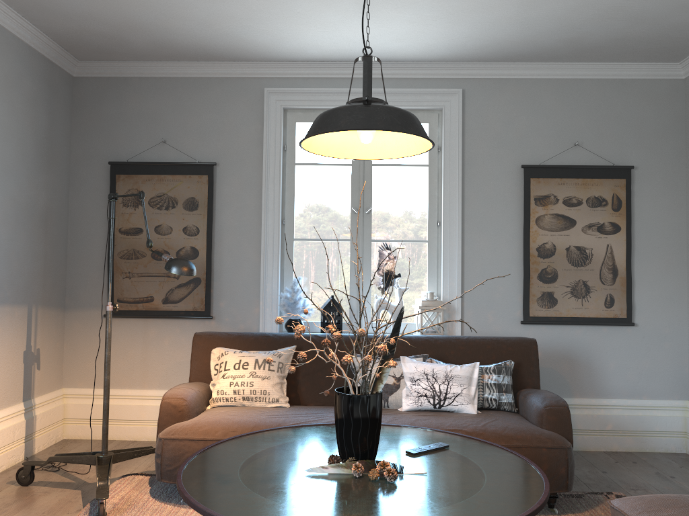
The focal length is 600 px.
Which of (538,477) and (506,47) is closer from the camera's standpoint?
(538,477)

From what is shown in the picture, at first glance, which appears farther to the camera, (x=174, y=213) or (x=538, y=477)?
(x=174, y=213)

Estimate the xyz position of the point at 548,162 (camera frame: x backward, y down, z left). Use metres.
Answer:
(-4.30, -0.66, -1.47)

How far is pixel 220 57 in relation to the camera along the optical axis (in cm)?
424

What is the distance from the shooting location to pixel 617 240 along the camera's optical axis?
13.8 ft

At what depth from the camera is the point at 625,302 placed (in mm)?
4197

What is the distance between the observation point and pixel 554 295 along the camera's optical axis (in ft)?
13.9

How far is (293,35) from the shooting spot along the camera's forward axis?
384cm

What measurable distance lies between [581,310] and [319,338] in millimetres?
1901

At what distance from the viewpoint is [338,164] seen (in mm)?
4384

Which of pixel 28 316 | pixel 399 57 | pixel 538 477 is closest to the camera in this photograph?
pixel 538 477

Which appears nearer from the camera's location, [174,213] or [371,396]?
[371,396]

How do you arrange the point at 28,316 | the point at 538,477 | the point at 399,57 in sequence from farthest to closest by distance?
the point at 399,57
the point at 28,316
the point at 538,477

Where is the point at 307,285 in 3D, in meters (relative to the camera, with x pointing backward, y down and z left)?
(-4.36, 0.23, 0.27)

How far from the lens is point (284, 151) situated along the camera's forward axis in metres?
4.42

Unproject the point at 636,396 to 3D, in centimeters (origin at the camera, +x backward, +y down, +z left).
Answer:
(-421, 101, -206)

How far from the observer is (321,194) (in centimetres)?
438

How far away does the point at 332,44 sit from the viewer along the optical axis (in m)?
3.97

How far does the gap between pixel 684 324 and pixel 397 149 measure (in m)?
2.98

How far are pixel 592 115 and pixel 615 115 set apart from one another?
16 centimetres

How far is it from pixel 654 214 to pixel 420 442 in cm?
280

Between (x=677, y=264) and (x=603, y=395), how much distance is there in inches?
42.1

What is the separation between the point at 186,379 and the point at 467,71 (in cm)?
302
